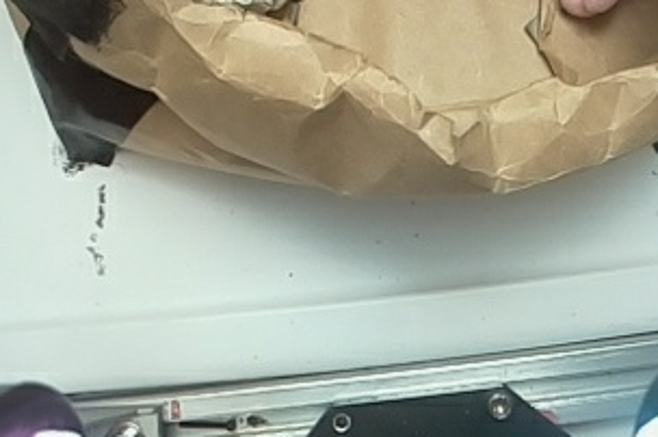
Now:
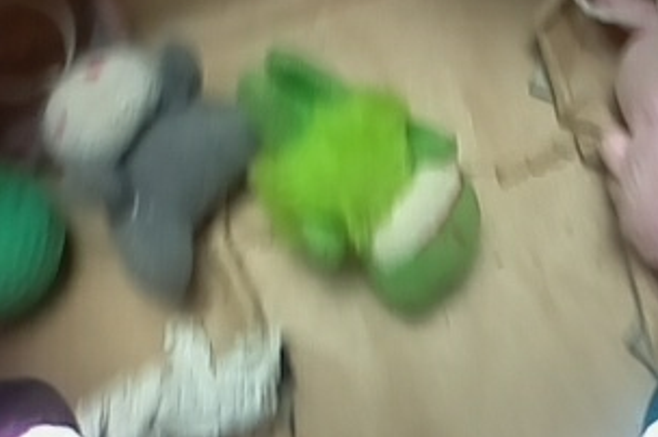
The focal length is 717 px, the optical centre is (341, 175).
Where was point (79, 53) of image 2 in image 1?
out of view
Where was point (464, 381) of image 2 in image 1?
[413, 25]
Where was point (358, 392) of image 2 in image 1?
[342, 17]
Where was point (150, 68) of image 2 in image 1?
out of view
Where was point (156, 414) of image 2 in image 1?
out of view
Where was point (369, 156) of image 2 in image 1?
out of view
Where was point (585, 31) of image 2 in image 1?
out of view
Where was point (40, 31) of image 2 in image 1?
out of view
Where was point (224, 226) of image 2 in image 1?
out of view
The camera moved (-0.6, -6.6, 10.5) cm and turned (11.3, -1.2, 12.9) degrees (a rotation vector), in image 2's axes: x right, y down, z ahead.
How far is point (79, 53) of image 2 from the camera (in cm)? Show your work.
Match in image 1: out of view, so can't triangulate
Depth ~ 20.6 cm
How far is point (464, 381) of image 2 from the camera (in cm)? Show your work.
Match in image 1: (413, 25)
Lens distortion: small
Without the rotation = (413, 25) rotated by (-11.3, 1.2, -12.9) degrees = (407, 154)
Disparity in y = 154 - 381 = -227 px
Pixels from centre = 154 - 175 = -21 px
Depth = (focal length * move down - pixels from centre * move ahead) / disparity = (717 * (-6.6) - (-21) * 10.5) / (-227) = (-4732.2 - (-220.5)) / (-227) = -4511.7 / (-227) = 19.9 cm
